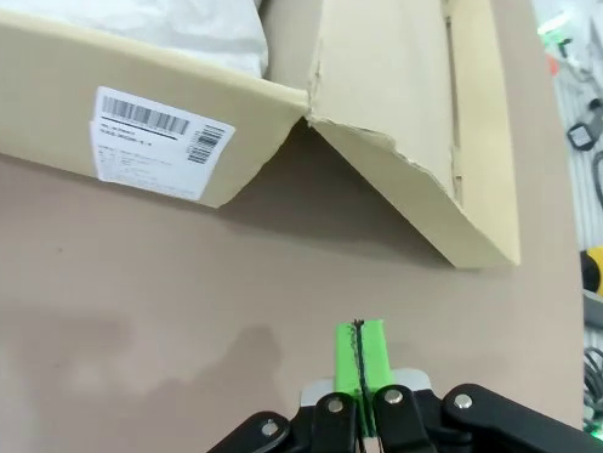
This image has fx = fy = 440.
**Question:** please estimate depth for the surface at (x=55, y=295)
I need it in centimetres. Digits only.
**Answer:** 18.8

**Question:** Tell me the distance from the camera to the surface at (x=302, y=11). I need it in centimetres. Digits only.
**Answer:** 17.1

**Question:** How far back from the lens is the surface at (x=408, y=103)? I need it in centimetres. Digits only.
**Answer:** 23.1

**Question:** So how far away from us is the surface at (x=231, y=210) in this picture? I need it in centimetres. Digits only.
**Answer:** 23.9

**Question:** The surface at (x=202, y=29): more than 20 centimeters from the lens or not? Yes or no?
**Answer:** no

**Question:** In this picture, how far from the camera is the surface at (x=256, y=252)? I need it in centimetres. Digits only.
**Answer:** 24.0

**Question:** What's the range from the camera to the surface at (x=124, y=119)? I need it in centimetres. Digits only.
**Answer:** 14.1

